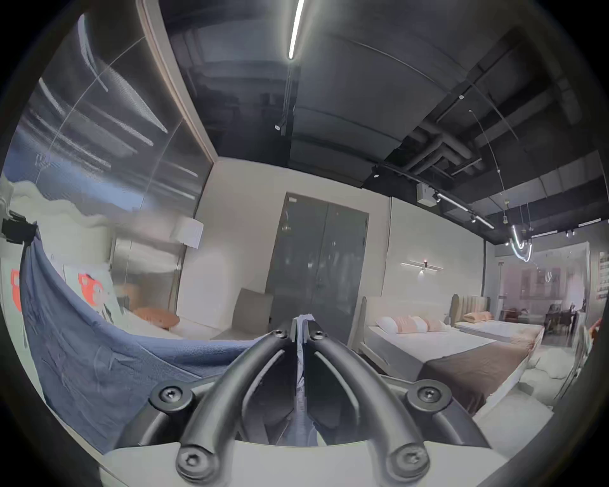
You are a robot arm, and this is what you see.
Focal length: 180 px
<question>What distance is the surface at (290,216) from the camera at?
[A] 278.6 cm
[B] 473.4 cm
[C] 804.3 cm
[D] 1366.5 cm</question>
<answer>A</answer>
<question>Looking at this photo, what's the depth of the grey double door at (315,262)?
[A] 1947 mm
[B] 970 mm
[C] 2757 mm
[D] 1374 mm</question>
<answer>C</answer>
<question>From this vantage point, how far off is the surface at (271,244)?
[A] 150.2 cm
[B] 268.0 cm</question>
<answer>B</answer>
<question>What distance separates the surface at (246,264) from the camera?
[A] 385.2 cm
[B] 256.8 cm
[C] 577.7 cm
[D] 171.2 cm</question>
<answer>B</answer>
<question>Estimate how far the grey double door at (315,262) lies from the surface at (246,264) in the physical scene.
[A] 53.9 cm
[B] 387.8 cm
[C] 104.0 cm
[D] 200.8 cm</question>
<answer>C</answer>
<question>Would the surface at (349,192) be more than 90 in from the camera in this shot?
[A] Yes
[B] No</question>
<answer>A</answer>
